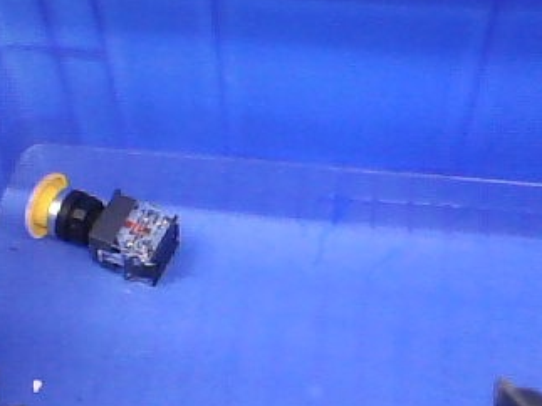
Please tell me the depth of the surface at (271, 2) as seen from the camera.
Around 42.2 cm
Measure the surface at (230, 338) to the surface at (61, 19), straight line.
Around 19.3 cm
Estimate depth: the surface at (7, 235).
Around 47.2 cm
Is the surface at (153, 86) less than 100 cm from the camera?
Yes
